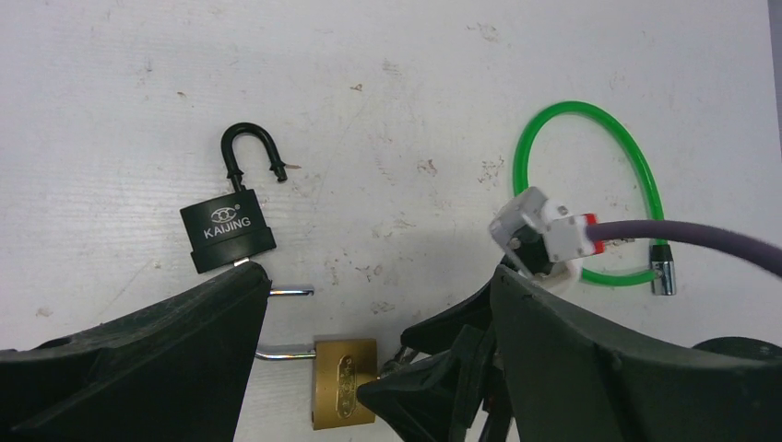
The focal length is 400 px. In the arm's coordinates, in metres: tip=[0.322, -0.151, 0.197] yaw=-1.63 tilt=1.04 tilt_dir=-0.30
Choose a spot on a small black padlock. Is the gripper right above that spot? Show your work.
Small black padlock: pixel (229, 234)
Where the gripper would land: (296, 269)
Error right in the picture ~ -0.053 m
Error up in the picture ~ 0.024 m
Picture right, in the arm's axes = (cos(yaw), sin(yaw)) = (cos(-1.63), sin(-1.63)) = (-0.059, -0.998)
Picture up, in the arm's axes = (-sin(yaw), cos(yaw)) = (0.998, -0.059)
Move = error right * picture right + error up * picture up = -0.053 * (-0.059, -0.998) + 0.024 * (0.998, -0.059) = (0.027, 0.051) m
Target = tip + move = (0.322, -0.151) + (0.027, 0.051) = (0.349, -0.100) m
Length of the move = sqrt(0.027**2 + 0.051**2) = 0.058 m
Lined up (within 0.02 m)? 0.058 >= 0.02, so no
